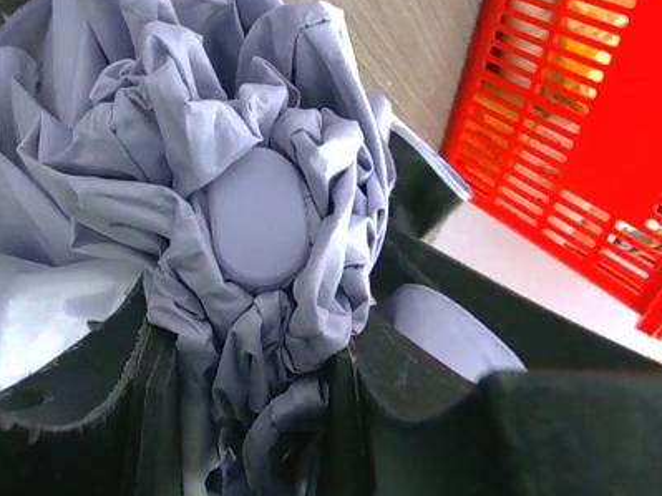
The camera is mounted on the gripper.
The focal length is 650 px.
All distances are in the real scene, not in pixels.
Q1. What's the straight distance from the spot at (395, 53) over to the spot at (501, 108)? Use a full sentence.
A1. The Euclidean distance from the spot at (395, 53) to the spot at (501, 108) measures 7 in.

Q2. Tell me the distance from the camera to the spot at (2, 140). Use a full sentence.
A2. The range from the camera to the spot at (2, 140) is 6 in.

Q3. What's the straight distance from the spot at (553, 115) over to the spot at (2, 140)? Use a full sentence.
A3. The actual distance between the spot at (553, 115) and the spot at (2, 140) is close to 19 in.

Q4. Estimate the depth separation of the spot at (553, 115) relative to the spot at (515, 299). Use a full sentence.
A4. Behind the spot at (515, 299), at a greater camera distance, sits the spot at (553, 115), by 15 in.

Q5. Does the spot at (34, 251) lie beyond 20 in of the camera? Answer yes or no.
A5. No.

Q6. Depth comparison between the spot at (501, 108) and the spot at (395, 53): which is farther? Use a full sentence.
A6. Between the spot at (501, 108) and the spot at (395, 53), the greater distance from the camera belongs to the spot at (501, 108).

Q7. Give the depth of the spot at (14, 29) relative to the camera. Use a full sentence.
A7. The spot at (14, 29) lies at roughly 7 in from the camera.

